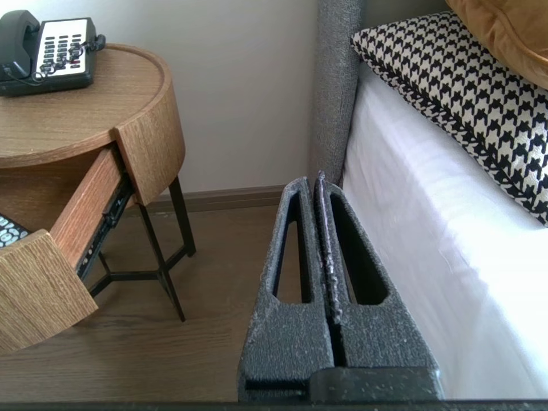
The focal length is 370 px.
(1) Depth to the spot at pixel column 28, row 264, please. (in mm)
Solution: It's about 379 millimeters away.
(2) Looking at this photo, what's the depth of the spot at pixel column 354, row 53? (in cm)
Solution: It's about 65.6 centimeters away.
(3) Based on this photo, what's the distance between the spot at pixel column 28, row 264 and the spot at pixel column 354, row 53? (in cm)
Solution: ~58.3 centimeters
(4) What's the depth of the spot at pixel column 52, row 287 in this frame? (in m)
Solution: 0.412 meters or so.
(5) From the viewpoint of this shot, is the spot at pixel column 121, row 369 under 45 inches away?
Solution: yes
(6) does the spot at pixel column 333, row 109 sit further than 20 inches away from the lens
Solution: yes
